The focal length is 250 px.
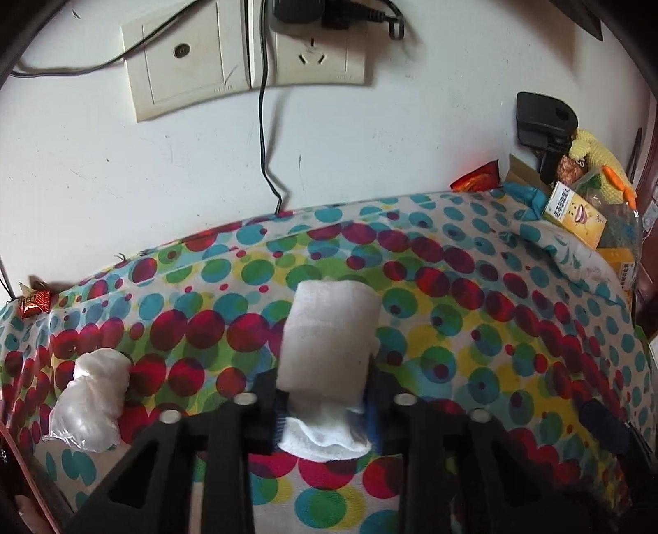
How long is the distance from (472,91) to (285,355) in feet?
0.956

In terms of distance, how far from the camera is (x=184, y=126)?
5.29 inches

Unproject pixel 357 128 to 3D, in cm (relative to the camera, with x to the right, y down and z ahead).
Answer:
(2.7, -13.1, 18.3)

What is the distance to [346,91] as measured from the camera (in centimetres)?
15.4

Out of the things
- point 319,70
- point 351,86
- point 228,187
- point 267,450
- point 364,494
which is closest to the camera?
point 267,450

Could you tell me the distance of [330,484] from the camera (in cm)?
9.5

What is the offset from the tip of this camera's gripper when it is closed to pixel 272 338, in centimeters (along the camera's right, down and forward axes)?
(-3.1, -0.2, 1.6)

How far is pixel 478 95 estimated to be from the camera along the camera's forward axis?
6.81 inches

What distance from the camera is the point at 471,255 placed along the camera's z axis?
0.194 meters

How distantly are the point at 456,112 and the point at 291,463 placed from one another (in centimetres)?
31.6

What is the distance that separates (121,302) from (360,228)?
0.214 metres

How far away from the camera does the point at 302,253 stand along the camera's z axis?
19.1 centimetres

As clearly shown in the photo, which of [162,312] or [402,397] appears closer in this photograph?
[402,397]

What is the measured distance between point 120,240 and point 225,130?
14.0 centimetres

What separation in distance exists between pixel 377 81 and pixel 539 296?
22.9cm

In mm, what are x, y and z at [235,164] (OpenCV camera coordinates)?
(-70, -94, 174)

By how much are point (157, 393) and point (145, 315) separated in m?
0.064

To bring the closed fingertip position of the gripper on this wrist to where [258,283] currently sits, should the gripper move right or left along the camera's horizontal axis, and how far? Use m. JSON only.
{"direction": "left", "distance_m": 0.046}

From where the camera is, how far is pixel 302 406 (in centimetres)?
8.6

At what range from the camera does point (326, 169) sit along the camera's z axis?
206mm

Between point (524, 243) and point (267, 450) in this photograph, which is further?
point (524, 243)

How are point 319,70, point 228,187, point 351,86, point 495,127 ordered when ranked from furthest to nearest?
1. point 495,127
2. point 228,187
3. point 351,86
4. point 319,70

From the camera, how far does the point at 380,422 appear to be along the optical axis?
0.232 ft

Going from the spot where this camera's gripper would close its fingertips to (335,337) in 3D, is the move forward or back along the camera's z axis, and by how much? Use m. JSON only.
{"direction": "back", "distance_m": 0.034}

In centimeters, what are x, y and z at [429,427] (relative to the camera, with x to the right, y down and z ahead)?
(3.2, 4.3, 6.2)

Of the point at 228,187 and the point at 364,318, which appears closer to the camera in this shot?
the point at 364,318

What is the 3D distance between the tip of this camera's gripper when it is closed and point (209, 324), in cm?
7.8
